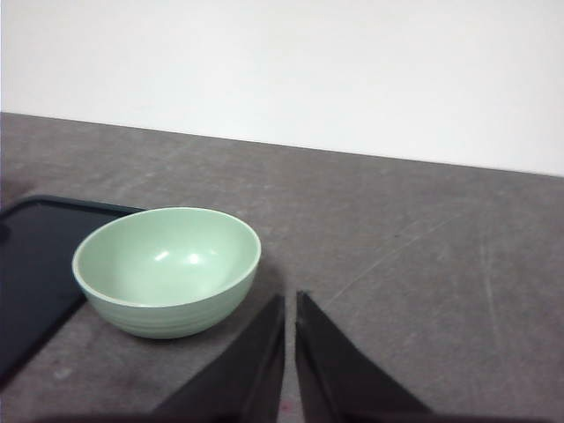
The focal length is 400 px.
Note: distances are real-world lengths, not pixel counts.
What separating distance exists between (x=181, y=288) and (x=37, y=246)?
0.154m

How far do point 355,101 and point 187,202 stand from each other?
0.349 metres

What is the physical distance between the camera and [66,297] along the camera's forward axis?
0.327 meters

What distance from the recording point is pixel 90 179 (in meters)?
0.537

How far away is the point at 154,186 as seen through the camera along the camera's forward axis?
53.3cm

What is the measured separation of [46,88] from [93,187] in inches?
14.26

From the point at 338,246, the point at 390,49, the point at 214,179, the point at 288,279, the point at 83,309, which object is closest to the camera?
the point at 83,309

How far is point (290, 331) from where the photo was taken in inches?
12.47

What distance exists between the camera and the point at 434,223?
1.635 ft

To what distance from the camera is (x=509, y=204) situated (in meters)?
0.568

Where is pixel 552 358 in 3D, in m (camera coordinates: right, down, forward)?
(0.204, 0.115, 0.310)

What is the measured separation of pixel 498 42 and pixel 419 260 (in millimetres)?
409

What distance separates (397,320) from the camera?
0.335m

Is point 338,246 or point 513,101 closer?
point 338,246

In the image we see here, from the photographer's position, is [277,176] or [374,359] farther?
[277,176]

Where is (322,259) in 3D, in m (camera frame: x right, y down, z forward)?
(0.034, 0.050, 0.409)

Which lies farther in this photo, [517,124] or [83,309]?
[517,124]

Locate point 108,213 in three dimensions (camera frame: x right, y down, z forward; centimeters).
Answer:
(-20.3, 0.4, 44.9)

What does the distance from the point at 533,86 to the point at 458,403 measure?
56.2 cm

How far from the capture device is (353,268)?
39.8 centimetres

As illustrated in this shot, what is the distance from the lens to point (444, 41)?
624 mm

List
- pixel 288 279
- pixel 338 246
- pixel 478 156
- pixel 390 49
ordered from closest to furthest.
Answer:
pixel 288 279, pixel 338 246, pixel 390 49, pixel 478 156

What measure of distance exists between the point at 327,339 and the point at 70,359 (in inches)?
9.99
